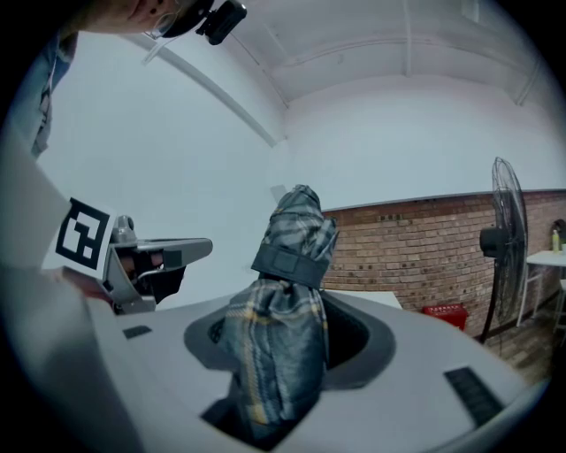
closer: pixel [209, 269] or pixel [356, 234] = pixel [209, 269]
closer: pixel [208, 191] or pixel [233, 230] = pixel [208, 191]
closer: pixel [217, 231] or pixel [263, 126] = pixel [217, 231]
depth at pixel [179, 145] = 51.3cm
